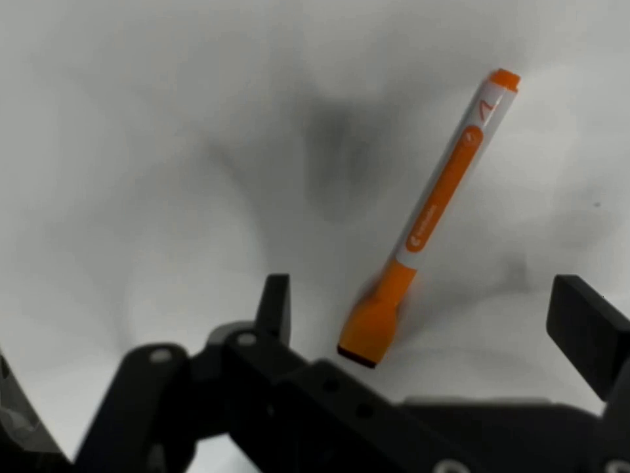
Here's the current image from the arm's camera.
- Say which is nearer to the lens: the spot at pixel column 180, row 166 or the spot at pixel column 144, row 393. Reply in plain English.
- Of the spot at pixel column 180, row 166 and the spot at pixel column 144, row 393, the one in front from the camera's view is the spot at pixel column 144, row 393.
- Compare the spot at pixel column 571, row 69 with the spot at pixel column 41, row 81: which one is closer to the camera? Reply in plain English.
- Of the spot at pixel column 41, row 81 and the spot at pixel column 571, row 69, the one nearer the lens is the spot at pixel column 571, row 69.
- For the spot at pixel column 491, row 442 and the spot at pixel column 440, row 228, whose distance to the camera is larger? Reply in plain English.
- In terms of distance to the camera, between the spot at pixel column 491, row 442 and the spot at pixel column 440, row 228 the larger belongs to the spot at pixel column 440, row 228.
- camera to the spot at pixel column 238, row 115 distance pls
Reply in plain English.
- The scene depth at the spot at pixel column 238, row 115 is 173 mm.
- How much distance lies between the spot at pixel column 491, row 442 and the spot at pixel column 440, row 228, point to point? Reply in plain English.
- The distance from the spot at pixel column 491, row 442 to the spot at pixel column 440, row 228 is 97 mm.
